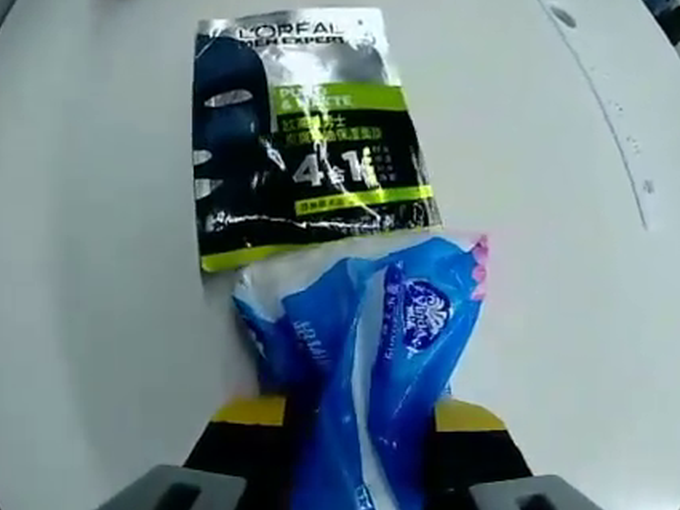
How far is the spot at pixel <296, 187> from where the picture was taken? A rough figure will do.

Maybe 16 cm.

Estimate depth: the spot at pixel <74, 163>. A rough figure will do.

Approximately 14 cm.

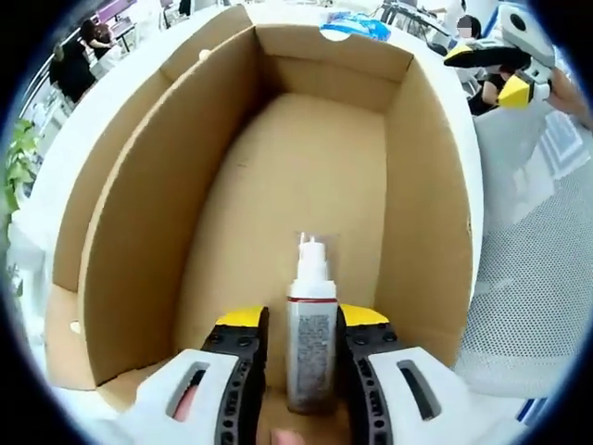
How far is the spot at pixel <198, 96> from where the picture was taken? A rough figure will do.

Maybe 10 cm.

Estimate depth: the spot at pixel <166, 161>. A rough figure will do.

Approximately 9 cm.

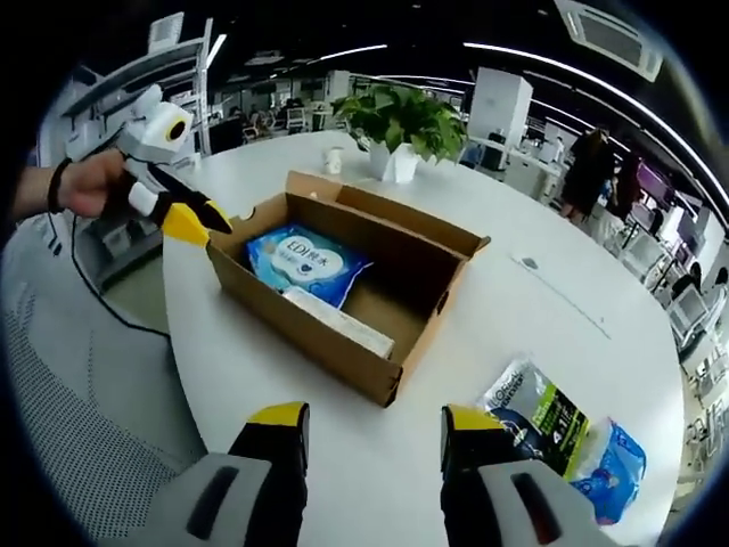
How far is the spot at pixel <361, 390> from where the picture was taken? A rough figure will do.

Maybe 22 cm.

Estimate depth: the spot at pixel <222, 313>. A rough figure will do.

Approximately 28 cm.

